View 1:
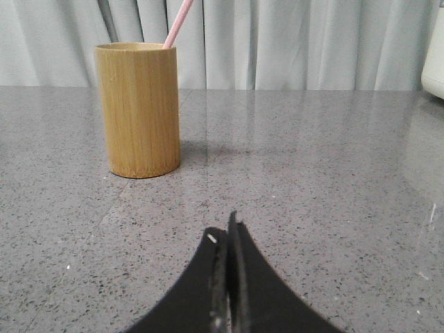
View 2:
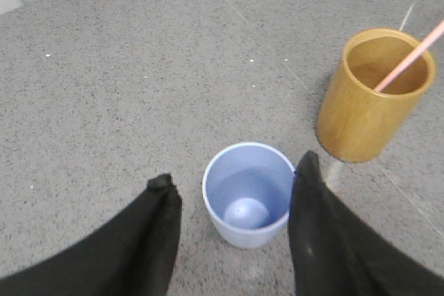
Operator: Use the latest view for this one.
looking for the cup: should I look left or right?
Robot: Right
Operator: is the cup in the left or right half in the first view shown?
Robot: Left
